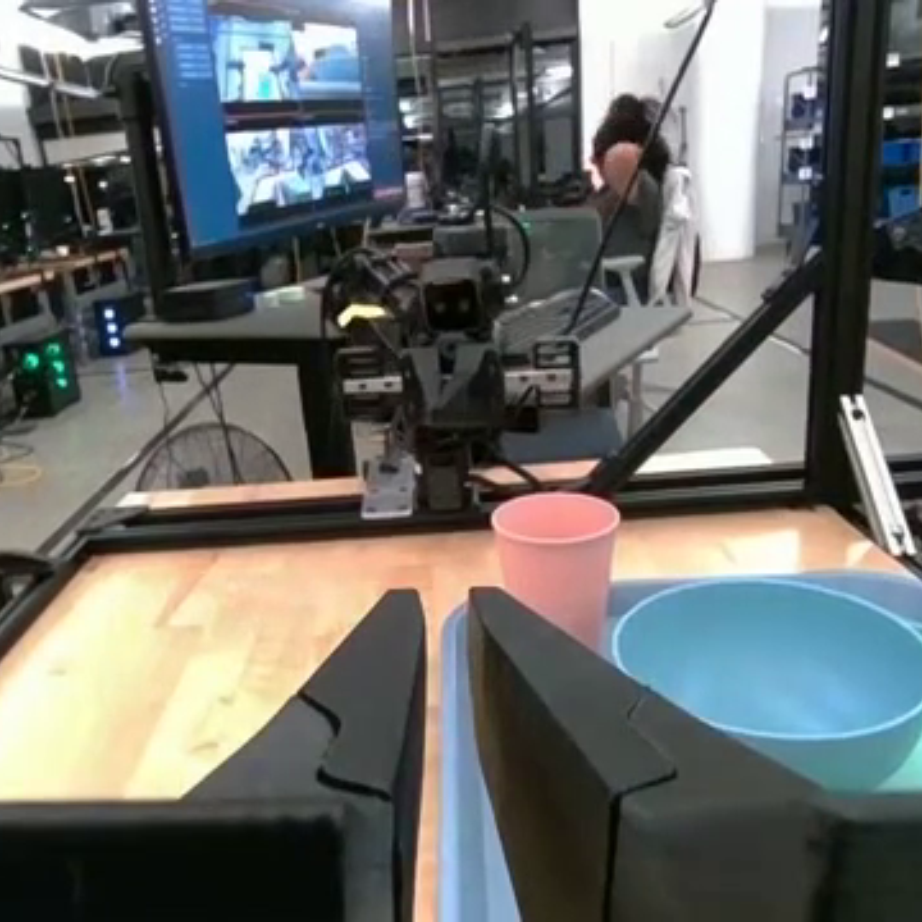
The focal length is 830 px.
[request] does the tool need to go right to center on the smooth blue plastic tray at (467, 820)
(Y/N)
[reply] Y
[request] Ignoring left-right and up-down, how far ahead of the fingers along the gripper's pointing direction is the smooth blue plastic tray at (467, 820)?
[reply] 9.9 in
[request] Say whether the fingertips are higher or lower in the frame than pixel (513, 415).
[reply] lower
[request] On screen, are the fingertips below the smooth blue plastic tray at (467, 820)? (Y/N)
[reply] N
